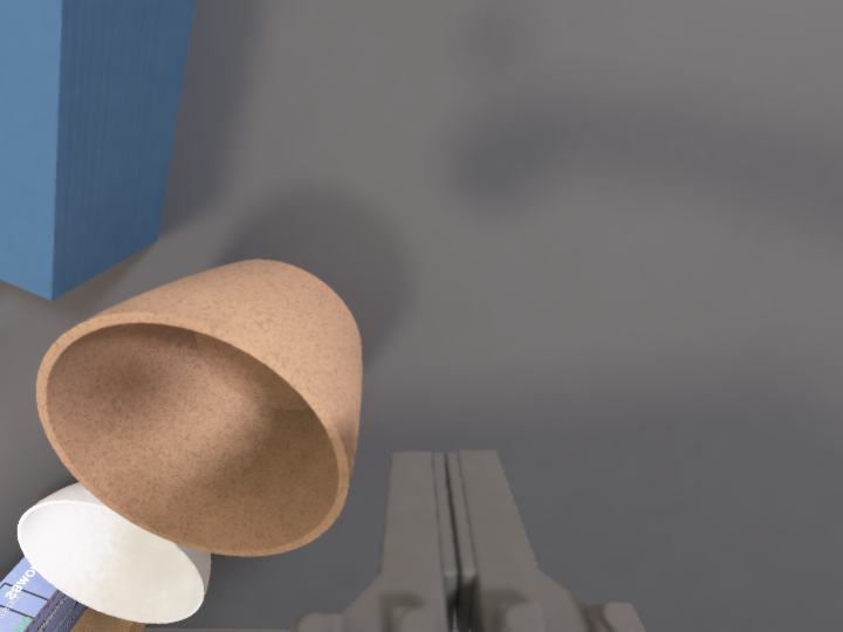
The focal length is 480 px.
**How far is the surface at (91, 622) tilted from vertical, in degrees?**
0°

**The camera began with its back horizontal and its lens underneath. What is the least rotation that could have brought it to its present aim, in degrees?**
30°

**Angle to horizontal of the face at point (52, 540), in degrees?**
68°

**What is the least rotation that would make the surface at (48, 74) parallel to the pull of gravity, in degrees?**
90°

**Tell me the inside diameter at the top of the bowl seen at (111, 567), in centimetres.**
11.6cm

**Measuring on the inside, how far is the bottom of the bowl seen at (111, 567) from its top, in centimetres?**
4.0cm

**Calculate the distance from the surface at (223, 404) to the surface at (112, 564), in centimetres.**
18.9cm

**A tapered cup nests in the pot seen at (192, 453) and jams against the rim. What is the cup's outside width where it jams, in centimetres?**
11.6cm

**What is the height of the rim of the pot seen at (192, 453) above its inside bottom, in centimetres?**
7.9cm

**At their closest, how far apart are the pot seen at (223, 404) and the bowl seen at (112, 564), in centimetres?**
6.7cm

